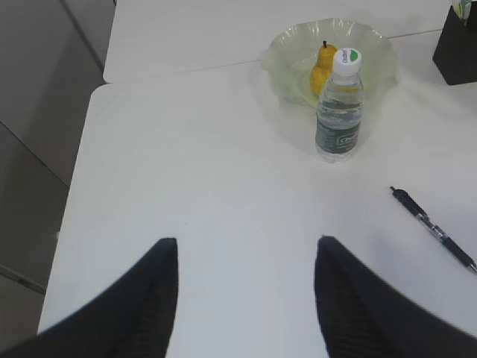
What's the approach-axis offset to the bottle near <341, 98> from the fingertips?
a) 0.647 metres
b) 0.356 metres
b

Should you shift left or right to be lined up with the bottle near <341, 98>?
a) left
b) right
b

